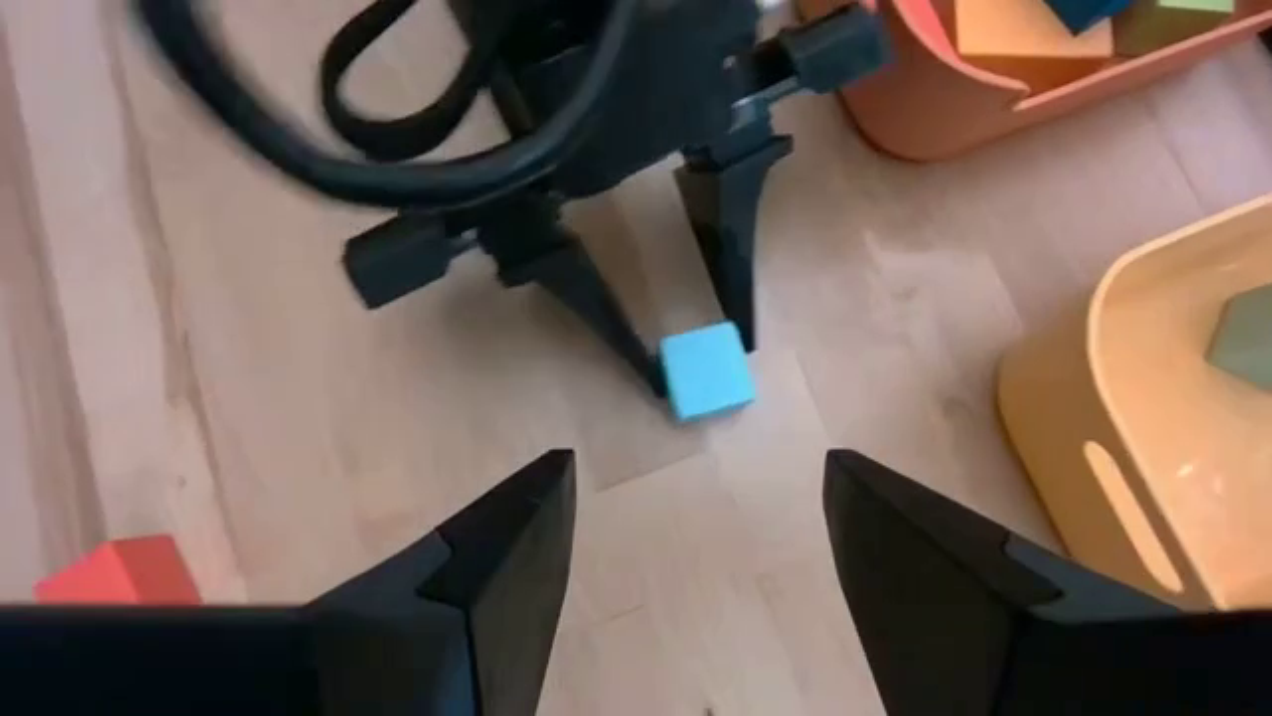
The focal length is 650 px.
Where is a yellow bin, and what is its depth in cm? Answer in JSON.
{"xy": [1189, 440], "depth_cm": 25.2}
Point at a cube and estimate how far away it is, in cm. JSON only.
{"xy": [1243, 337], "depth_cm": 24.5}
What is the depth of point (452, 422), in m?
0.258
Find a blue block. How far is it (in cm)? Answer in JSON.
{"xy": [700, 355], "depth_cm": 23.5}
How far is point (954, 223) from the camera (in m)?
0.273
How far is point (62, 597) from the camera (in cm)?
21.8
